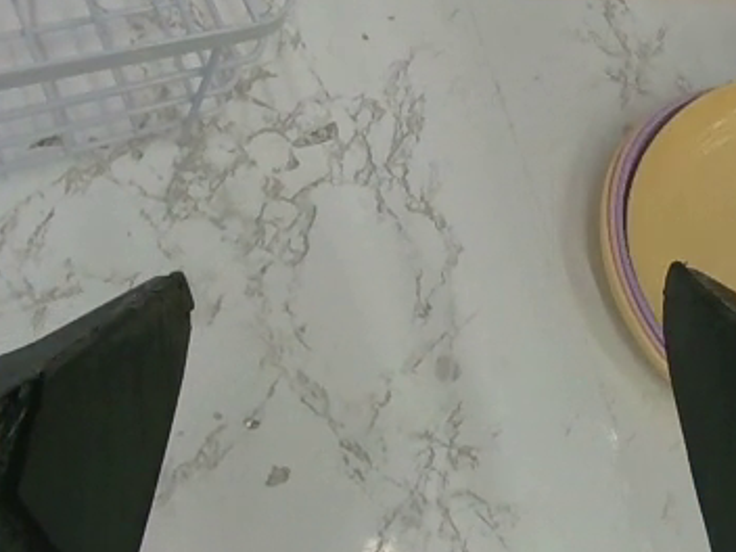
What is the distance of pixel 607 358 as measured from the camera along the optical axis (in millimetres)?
421

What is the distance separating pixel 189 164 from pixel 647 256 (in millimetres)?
238

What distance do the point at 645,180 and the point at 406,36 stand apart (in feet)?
0.511

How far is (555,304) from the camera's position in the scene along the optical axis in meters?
0.424

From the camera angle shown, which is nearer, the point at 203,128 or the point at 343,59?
the point at 203,128

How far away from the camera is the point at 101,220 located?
0.377m

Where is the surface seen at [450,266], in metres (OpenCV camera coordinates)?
(0.042, -0.005, 0.415)

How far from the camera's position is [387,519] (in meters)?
0.367

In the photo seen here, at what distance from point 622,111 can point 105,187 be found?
0.296 metres

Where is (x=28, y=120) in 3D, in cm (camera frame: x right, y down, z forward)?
(-15.7, -7.2, 38.4)

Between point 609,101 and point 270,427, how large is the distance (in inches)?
10.94

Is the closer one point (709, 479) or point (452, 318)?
point (709, 479)

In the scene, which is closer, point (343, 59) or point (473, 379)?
point (473, 379)

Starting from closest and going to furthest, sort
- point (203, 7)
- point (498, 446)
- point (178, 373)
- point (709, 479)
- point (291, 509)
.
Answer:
1. point (709, 479)
2. point (178, 373)
3. point (291, 509)
4. point (498, 446)
5. point (203, 7)

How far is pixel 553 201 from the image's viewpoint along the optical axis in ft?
1.460

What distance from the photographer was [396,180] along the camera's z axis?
1.390 ft

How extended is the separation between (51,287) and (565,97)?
0.973ft

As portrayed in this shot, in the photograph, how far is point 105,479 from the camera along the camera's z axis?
11.7 cm

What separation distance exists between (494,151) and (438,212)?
5.4 cm

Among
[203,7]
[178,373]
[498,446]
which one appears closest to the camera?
[178,373]

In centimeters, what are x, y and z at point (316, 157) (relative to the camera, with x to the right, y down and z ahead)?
(-2.6, -6.0, 41.6)

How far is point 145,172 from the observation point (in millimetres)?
390

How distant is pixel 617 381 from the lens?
418 mm
